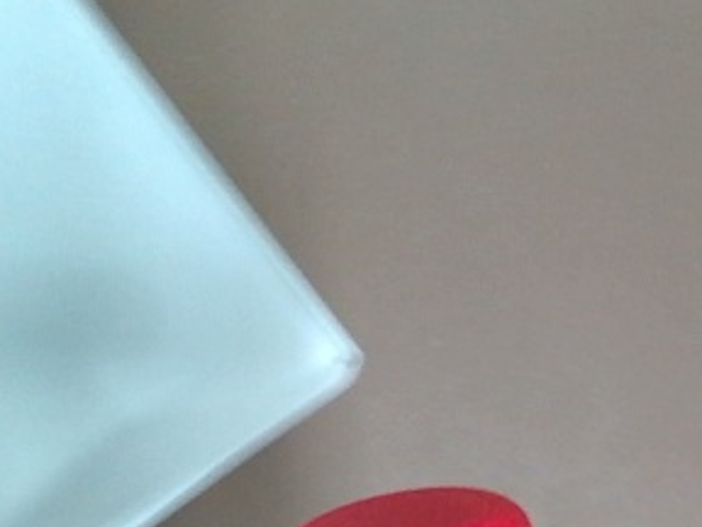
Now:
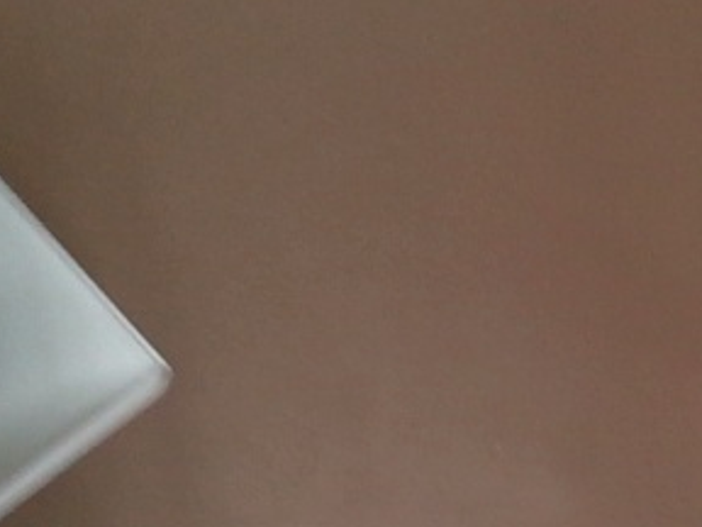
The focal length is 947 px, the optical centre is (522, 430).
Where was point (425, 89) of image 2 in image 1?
[668, 45]
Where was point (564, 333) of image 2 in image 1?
out of view
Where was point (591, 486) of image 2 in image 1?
out of view
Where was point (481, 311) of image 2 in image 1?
out of view
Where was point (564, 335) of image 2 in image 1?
out of view
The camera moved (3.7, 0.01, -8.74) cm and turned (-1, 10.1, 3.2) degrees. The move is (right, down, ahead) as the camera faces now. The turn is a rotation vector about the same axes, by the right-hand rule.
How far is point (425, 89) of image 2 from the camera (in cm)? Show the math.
Same point in image 1: (668, 45)
Lens distortion: small
With the camera's turn undone = (668, 45) rotated by (1, -10.1, -3.2) degrees = (478, 26)
Disparity in y = 26 - 89 = -63 px
Pixels from centre = 26 - 430 = -404 px
Depth = (focal length * move down - pixels from centre * move ahead) / disparity = (947 * 0.01 - (-404) * (-8.74)) / (-63) = (9.47 - 3530.96) / (-63) = -3521.49 / (-63) = 55.9 cm
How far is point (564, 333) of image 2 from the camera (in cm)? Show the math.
Same point in image 1: out of view, so can't triangulate
Depth by eye ≈ 59.5 cm
